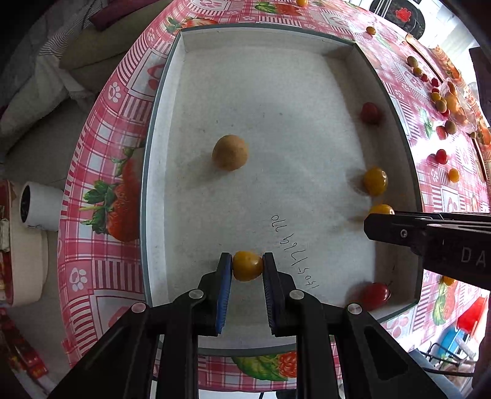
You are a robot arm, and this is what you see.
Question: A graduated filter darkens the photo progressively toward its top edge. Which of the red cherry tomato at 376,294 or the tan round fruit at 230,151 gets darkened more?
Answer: the tan round fruit

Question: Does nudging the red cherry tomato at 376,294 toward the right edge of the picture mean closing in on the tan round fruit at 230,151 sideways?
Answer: no

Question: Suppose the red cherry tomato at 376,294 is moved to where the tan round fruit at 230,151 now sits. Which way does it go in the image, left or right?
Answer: left

